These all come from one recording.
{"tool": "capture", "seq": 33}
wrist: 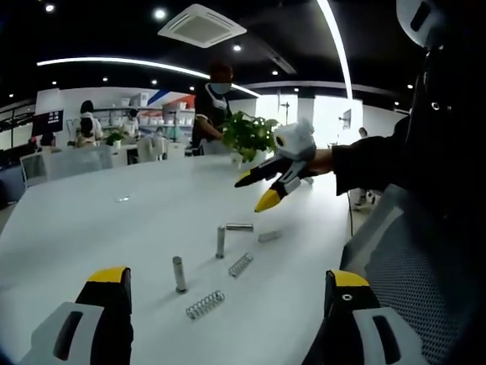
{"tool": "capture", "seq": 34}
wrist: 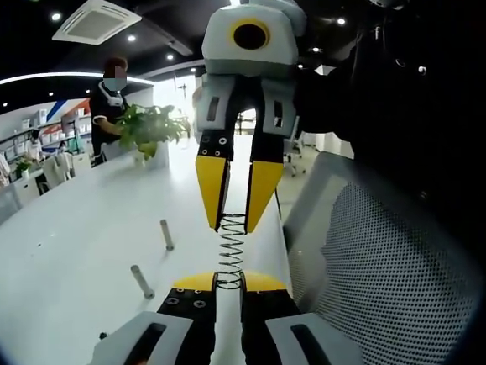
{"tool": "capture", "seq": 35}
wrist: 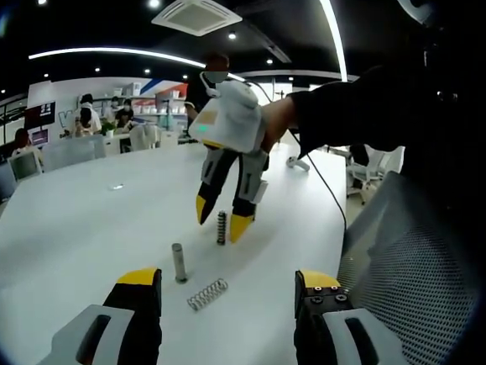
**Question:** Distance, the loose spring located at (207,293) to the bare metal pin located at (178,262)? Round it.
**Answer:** The distance is about 5 cm.

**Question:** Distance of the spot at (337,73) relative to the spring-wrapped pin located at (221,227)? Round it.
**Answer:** About 528 cm.

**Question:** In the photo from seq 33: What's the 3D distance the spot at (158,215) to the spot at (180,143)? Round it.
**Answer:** About 328 cm.

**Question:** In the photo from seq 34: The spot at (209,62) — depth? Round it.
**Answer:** The camera is 12 cm from the spot at (209,62).

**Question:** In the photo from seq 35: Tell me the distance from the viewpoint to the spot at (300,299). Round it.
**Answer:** Looks like 8 cm.

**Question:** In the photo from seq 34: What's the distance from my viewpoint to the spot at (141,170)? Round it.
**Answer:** Somewhere near 78 cm.

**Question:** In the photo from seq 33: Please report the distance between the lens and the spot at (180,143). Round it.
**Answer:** Estimated at 339 cm.

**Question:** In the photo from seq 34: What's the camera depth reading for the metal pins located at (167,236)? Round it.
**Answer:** The metal pins located at (167,236) sits about 27 cm away.

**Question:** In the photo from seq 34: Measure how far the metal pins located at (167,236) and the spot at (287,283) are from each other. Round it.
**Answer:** 21 cm

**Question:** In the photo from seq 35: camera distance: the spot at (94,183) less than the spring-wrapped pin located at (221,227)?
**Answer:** no

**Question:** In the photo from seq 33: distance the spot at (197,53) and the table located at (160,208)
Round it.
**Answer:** Around 423 cm, point to point.

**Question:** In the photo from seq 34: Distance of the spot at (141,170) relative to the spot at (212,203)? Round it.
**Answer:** I get 83 cm.

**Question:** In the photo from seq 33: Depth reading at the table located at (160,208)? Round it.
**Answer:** Approximately 45 cm.

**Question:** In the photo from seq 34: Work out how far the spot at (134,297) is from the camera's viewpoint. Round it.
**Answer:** Approximately 18 cm.

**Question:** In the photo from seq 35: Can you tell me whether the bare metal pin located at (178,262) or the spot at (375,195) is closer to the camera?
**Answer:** It's the bare metal pin located at (178,262).

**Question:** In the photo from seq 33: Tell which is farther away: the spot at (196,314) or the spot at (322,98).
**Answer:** the spot at (322,98)

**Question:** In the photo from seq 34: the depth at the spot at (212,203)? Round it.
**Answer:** Estimated at 11 cm.

